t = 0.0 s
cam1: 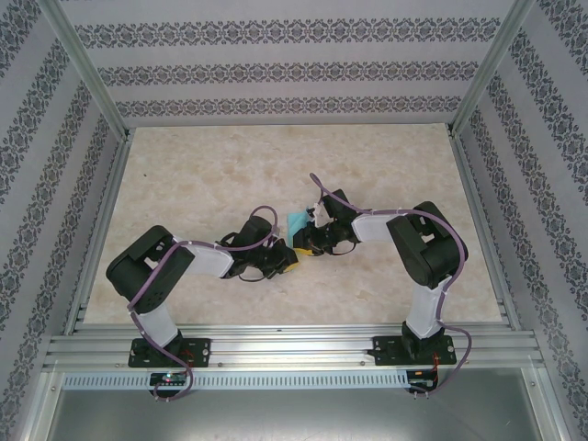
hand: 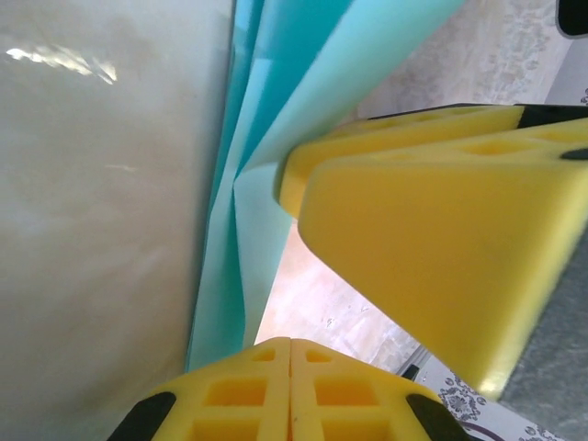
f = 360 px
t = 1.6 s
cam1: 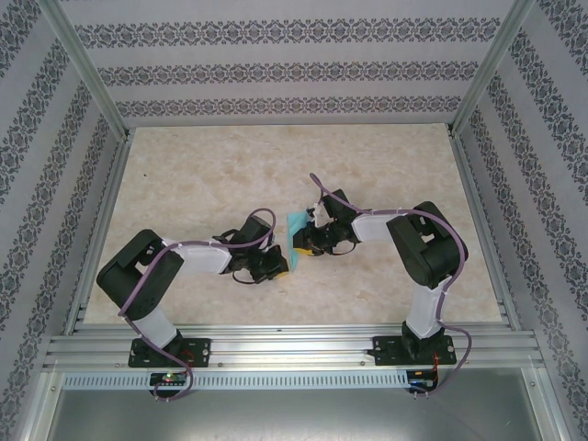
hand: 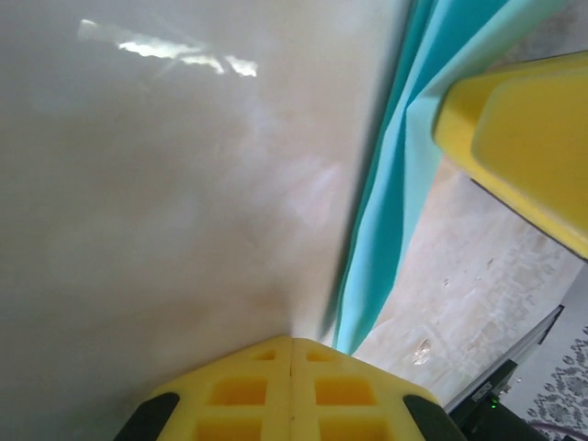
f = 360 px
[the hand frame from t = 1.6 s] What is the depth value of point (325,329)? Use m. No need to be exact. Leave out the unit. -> 0.11
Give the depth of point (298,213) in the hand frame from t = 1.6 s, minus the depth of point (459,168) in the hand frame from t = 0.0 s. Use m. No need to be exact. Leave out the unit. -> 0.03
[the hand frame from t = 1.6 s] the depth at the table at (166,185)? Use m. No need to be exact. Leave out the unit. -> 0.05
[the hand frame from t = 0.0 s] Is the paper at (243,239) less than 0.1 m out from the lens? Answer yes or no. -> Yes
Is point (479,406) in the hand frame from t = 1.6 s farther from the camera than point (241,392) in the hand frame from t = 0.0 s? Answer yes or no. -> Yes
